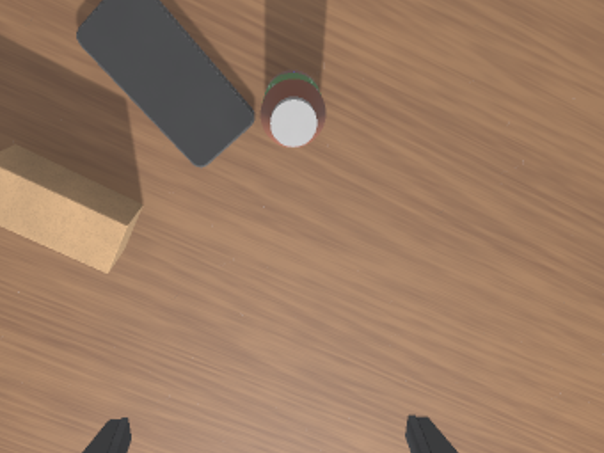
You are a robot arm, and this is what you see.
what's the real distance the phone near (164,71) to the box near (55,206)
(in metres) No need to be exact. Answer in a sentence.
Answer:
My estimate is 0.14 m.
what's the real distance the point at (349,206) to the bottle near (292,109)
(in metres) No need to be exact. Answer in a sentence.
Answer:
My estimate is 0.15 m.
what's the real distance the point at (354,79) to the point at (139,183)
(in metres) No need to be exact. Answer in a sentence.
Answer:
My estimate is 0.21 m.
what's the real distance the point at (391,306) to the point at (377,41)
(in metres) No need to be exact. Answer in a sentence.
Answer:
My estimate is 0.24 m.
